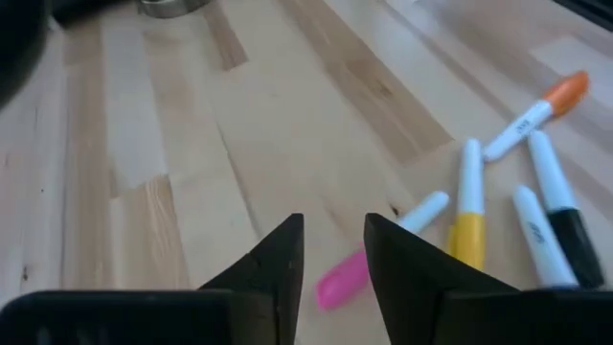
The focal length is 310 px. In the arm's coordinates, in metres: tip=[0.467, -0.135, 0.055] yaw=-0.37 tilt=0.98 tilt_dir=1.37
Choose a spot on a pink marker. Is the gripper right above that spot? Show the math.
Pink marker: pixel (346, 279)
Where the gripper would land: (355, 274)
Error right in the image ≈ -0.004 m
Error up in the image ≈ -0.003 m
Image right, in the arm's axes = (cos(yaw), sin(yaw)) = (cos(-0.37), sin(-0.37)) = (0.932, -0.362)
Image up, in the arm's axes = (-sin(yaw), cos(yaw)) = (0.362, 0.932)
Move = error right × image right + error up × image up = -0.004 × (0.932, -0.362) + (-0.003) × (0.362, 0.932) = (-0.005, -0.001) m
Goal = tip + move = (0.467, -0.135) + (-0.005, -0.001) = (0.462, -0.136) m
Distance to move = √((-0.005)² + (-0.001)²) = 0.005 m
Lined up (within 0.02 m)? 0.005 < 0.02, so yes
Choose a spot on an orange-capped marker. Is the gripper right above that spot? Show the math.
Orange-capped marker: pixel (565, 95)
Where the gripper would land: (355, 274)
Error right in the image ≈ 0.132 m
Error up in the image ≈ 0.095 m
Image right, in the arm's axes = (cos(yaw), sin(yaw)) = (cos(-0.37), sin(-0.37)) = (0.932, -0.362)
Image up, in the arm's axes = (-sin(yaw), cos(yaw)) = (0.362, 0.932)
Move = error right × image right + error up × image up = 0.132 × (0.932, -0.362) + 0.095 × (0.362, 0.932) = (0.157, 0.041) m
Goal = tip + move = (0.467, -0.135) + (0.157, 0.041) = (0.624, -0.094) m
Distance to move = √(0.157² + 0.041²) = 0.162 m
Lined up (within 0.02 m)? 0.162 ≥ 0.02, so no
